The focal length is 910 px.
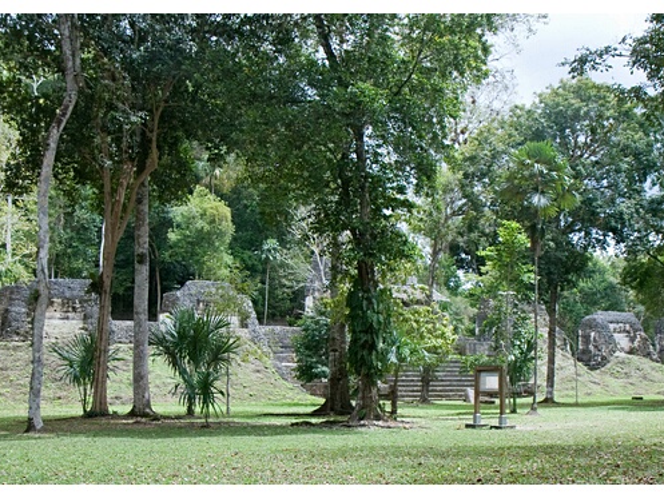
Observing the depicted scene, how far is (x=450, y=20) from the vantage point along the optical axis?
13.6 m

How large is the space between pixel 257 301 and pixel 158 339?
22.4m

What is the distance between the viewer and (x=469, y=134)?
26941mm

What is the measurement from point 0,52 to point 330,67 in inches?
212

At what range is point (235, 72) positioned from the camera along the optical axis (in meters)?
14.1

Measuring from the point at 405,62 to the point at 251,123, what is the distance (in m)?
2.56

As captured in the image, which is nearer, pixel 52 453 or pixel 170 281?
pixel 52 453

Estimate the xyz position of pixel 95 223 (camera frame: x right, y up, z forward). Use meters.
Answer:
(-9.06, 0.98, 35.45)

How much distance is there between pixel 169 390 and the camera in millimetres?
22643

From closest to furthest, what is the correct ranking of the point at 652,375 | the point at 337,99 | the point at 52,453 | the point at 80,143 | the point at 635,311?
the point at 52,453 < the point at 337,99 < the point at 80,143 < the point at 652,375 < the point at 635,311

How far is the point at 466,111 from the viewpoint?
27.4 m

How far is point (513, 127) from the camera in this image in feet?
86.5

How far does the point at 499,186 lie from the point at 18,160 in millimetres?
10914

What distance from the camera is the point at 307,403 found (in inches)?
890

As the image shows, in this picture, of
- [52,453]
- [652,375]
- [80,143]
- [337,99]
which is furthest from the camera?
[652,375]

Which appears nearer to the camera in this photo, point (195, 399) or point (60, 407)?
point (195, 399)

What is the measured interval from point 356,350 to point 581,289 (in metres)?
35.1

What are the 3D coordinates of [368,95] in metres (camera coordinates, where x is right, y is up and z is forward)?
(0.51, 2.15, 12.73)

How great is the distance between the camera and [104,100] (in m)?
14.9

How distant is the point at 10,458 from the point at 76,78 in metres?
6.15

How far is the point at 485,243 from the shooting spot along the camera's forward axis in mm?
25659

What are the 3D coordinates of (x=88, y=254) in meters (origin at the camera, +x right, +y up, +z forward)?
(-9.17, -0.20, 34.93)

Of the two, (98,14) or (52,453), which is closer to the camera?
(52,453)
